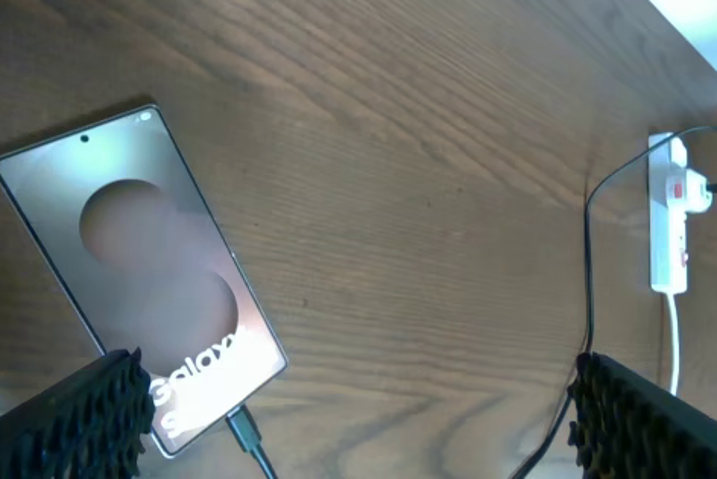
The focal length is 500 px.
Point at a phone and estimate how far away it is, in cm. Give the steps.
Position in the image: (101, 187)
Edge pixels: (71, 133), (234, 406)
Apparent size = sqrt((234 - 71)^2 + (406 - 133)^2) = 318 px
Physical size ≈ 15.8 cm
Depth = focal length * physical size / apparent size = 500 * 15.8 / 318 = 24.8 cm
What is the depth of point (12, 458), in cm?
6.1
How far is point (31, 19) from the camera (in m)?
0.227
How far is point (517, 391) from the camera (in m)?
0.429
